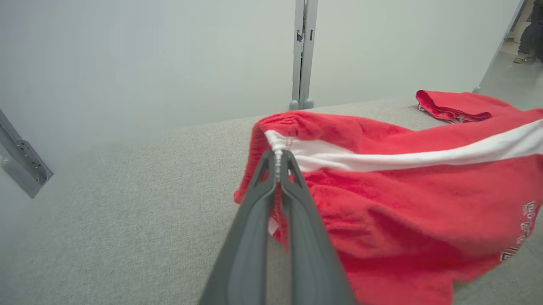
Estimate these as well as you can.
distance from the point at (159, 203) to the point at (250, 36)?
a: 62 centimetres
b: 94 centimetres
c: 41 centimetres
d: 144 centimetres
a
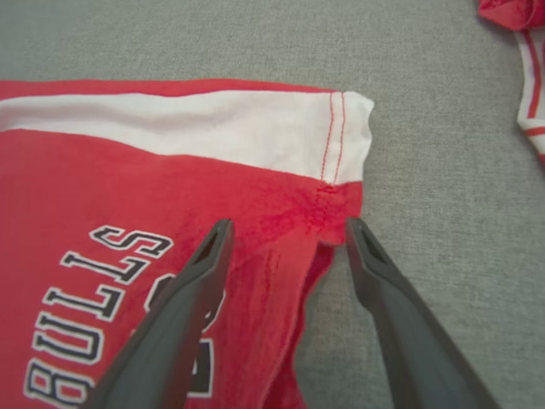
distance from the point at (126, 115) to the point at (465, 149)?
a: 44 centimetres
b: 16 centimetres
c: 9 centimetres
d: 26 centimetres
b
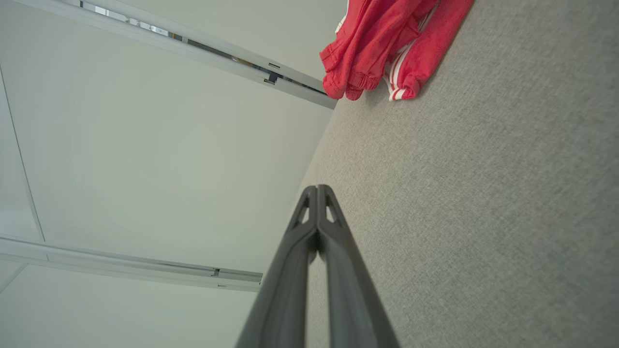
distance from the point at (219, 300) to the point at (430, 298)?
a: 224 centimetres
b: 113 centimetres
b
